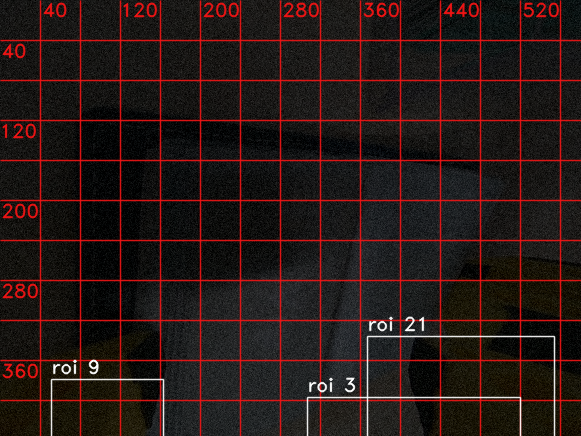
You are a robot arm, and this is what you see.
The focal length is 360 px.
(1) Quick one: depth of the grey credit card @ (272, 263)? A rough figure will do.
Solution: ~4 inches
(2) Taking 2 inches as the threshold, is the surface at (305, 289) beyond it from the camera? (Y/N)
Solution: Y
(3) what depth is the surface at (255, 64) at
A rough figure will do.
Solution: ~4 inches
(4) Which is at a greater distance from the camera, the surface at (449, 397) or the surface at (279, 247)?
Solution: The surface at (279, 247)
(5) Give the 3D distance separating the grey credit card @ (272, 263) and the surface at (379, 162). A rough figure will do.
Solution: ~2 inches
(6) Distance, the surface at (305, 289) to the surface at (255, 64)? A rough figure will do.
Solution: ~3 inches
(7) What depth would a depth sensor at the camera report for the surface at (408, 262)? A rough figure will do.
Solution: ~5 inches
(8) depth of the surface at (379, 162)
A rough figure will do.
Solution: ~5 inches
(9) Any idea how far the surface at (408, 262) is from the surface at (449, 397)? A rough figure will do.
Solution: ~3 inches
